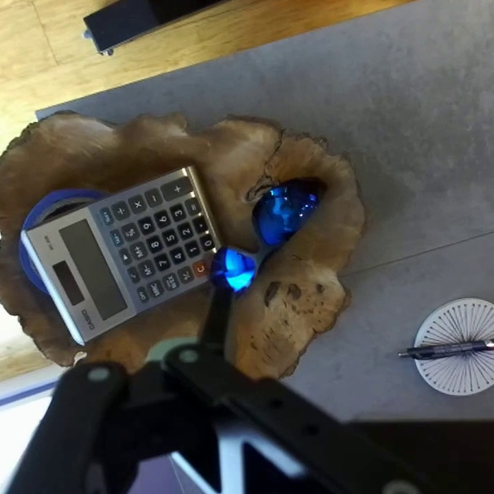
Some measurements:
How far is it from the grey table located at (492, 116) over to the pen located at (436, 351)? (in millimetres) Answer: 231 mm
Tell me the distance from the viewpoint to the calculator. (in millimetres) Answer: 429 mm
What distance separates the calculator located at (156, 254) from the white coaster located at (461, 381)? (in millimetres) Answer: 329 mm
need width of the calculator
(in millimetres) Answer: 142 mm
